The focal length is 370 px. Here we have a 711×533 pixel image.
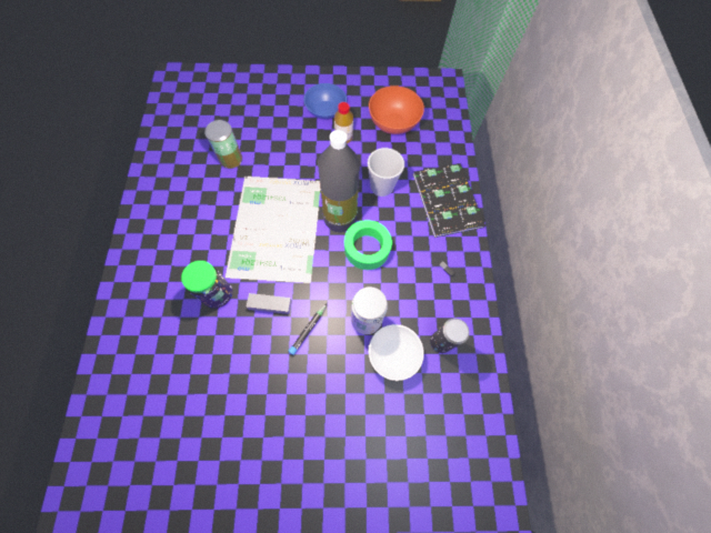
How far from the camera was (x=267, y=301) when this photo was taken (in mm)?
871

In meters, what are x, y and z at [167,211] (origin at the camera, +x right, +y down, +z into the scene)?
(-0.496, -0.145, 0.980)

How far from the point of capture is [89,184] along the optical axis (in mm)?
2085

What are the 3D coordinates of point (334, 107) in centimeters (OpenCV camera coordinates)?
(-6.2, -48.0, 112.0)

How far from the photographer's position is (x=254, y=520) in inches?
28.97

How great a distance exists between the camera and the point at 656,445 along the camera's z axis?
0.628 m

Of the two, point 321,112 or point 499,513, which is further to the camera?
point 321,112

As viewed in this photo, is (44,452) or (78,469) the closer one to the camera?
(78,469)

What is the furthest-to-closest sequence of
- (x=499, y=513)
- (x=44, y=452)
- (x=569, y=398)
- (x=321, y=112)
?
(x=44, y=452), (x=321, y=112), (x=569, y=398), (x=499, y=513)

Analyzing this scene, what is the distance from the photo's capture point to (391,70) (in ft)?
3.896

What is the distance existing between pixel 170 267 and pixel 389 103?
0.767m

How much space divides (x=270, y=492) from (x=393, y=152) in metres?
0.819

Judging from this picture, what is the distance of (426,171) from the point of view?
1033 mm

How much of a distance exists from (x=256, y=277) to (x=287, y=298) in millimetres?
108

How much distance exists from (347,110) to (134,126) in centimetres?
187.5

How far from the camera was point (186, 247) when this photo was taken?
94.5 cm

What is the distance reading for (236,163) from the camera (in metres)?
1.020
